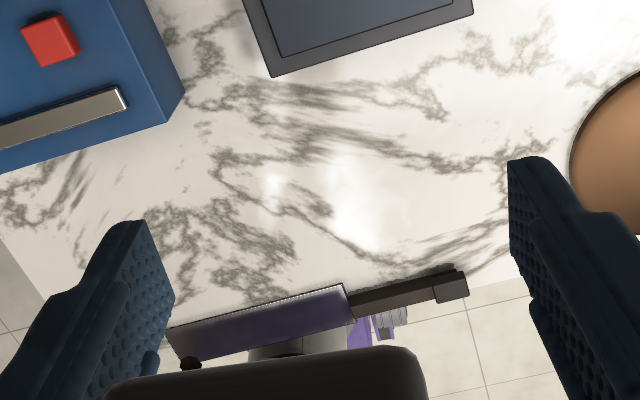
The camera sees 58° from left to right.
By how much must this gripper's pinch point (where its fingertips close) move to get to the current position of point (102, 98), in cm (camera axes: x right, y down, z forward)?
(-14.0, -7.3, 21.2)

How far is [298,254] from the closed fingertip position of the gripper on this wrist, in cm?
35.6

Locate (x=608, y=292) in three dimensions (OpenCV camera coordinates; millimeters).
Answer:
(49, 16, 100)

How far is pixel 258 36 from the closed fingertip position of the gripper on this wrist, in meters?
0.256

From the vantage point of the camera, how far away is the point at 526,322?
1.567 metres

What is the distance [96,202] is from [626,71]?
1.400 ft

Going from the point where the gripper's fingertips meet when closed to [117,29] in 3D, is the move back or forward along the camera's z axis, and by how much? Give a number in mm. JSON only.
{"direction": "forward", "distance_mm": 198}

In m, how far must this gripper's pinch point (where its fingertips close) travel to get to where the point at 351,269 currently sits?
0.366

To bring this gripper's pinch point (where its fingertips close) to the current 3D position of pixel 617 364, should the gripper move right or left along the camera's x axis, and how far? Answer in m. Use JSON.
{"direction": "right", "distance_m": 0.042}

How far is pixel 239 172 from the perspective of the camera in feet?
1.548

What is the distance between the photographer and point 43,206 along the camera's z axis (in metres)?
0.489

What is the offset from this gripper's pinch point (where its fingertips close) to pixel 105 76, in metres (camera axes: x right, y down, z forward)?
(-0.139, -0.088, 0.213)

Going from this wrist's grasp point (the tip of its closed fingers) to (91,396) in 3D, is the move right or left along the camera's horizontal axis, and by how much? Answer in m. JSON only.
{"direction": "left", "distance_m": 0.048}

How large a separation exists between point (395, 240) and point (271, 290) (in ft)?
0.402

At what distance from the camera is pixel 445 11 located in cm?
37.3

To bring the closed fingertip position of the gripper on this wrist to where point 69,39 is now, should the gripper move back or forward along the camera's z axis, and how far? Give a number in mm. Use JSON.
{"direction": "forward", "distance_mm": 192}

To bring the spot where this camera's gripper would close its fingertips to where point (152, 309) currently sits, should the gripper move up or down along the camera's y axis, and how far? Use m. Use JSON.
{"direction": "down", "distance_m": 0.019}

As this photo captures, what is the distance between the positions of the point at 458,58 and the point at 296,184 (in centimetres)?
15.9

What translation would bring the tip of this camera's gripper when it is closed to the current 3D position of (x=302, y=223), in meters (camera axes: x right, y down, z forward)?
(-0.017, 0.011, 0.338)

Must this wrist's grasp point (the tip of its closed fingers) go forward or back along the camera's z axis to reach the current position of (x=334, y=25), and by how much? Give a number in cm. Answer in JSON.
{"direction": "forward", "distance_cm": 21.5}
